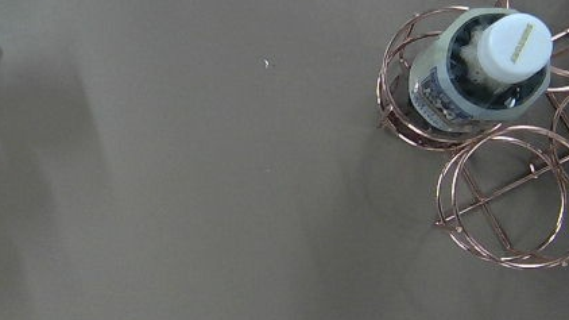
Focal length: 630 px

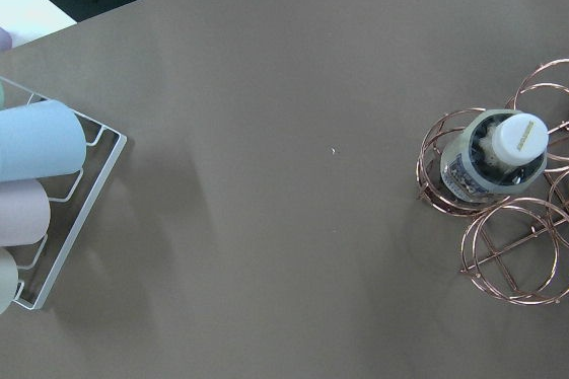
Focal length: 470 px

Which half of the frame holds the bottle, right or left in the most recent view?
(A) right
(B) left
(A)
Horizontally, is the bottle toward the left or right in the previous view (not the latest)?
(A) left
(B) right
(B)
